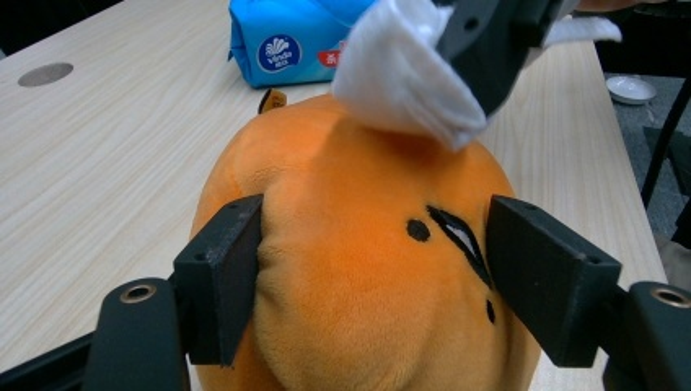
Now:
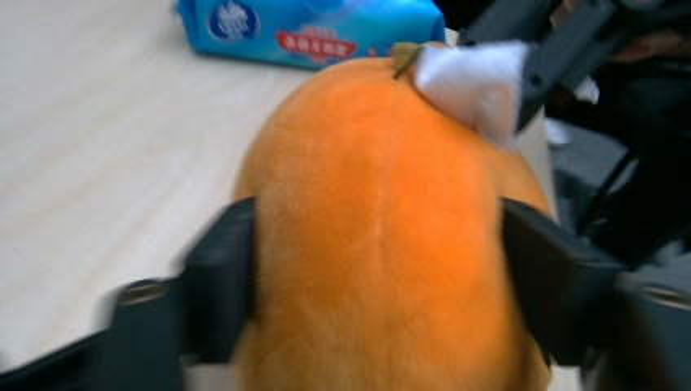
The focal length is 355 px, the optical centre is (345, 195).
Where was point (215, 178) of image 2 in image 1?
hidden
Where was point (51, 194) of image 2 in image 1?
[165, 222]
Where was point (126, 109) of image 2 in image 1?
[207, 146]
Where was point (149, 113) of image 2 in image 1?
[225, 145]
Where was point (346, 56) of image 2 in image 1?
hidden
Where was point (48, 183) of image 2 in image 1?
[161, 214]
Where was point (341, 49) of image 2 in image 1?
hidden
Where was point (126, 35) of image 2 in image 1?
[196, 86]
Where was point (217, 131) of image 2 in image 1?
hidden
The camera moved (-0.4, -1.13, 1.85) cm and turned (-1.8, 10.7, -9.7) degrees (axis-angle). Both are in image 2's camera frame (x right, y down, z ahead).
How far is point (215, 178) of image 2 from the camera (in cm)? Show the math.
Same point in image 1: hidden, so can't triangulate
Estimated depth ~ 19.9 cm
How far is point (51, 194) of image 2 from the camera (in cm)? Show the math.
Same point in image 1: (165, 222)
Lens distortion: small
Corrected for the turn = (165, 222) rotated by (1.8, -10.7, 9.7) degrees = (71, 173)
Parallax in y = 173 - 194 = -21 px
Pixels from centre = 173 - 195 = -22 px
Depth = (focal length * move down - pixels from centre * move ahead) / parallax = (355 * (-1.13) - (-22) * 1.85) / (-21) = (-401.15 - (-40.7)) / (-21) = -360.45 / (-21) = 17.2 cm
